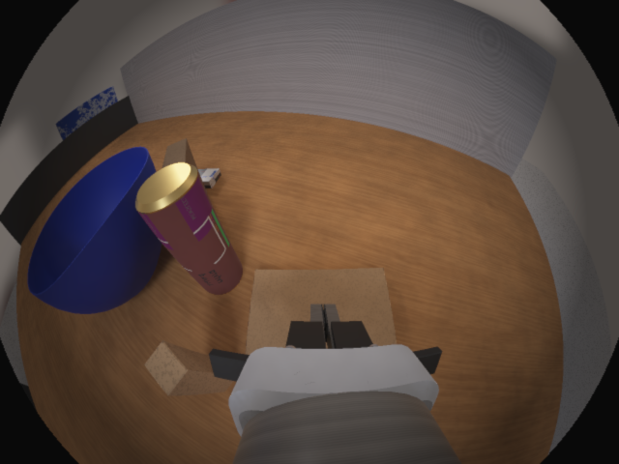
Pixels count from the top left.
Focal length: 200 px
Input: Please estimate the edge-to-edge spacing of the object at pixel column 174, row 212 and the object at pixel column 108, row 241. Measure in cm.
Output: 2.6
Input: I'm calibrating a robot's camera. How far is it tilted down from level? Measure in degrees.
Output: 51
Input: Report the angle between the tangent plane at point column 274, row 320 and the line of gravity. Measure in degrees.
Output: 90
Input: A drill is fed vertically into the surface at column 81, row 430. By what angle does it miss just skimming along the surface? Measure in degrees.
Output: 90
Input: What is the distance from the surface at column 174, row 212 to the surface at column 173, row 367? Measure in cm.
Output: 9.4
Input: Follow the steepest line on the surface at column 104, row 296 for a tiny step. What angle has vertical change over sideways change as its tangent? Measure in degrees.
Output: 72
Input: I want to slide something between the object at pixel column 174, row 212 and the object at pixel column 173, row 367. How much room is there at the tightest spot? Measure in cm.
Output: 6.7
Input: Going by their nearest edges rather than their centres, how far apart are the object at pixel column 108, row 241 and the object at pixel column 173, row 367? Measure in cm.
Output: 9.0
